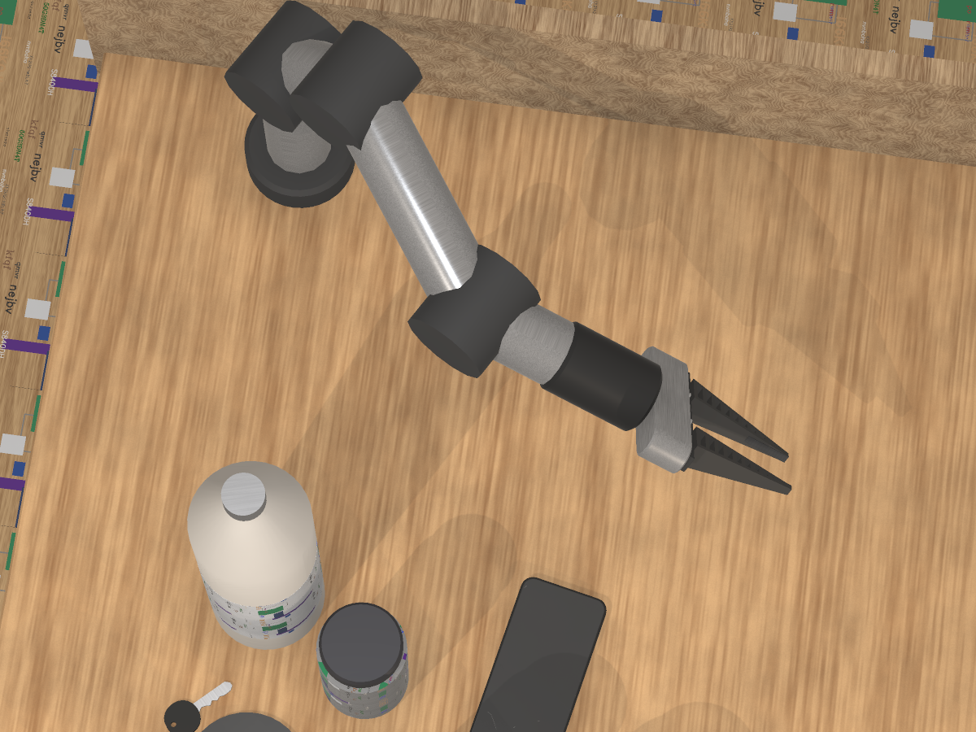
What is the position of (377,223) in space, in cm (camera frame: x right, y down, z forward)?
(-8.8, -11.4, 252.7)

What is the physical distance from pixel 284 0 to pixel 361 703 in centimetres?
53.6

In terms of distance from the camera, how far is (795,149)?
2550mm

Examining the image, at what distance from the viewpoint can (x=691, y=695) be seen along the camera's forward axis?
7.945ft

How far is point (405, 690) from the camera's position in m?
2.410

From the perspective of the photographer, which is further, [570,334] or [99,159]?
[99,159]

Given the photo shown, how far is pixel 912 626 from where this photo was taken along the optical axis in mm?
2439

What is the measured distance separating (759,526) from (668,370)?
174 mm

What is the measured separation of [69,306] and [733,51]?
1.840 ft

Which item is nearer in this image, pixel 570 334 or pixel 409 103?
pixel 570 334

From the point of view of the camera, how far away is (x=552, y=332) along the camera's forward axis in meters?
2.292

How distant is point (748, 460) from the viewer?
2.343 meters

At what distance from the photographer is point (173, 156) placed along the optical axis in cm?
254.1

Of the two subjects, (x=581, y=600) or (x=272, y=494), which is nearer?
(x=272, y=494)

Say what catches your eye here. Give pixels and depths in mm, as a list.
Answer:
- jar (363,660): 2294 mm
- bottle (258,554): 2185 mm

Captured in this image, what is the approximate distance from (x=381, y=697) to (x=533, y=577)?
6.73 inches

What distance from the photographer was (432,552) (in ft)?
8.042

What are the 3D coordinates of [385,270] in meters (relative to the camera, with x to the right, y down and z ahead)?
(-0.082, -0.076, 2.516)
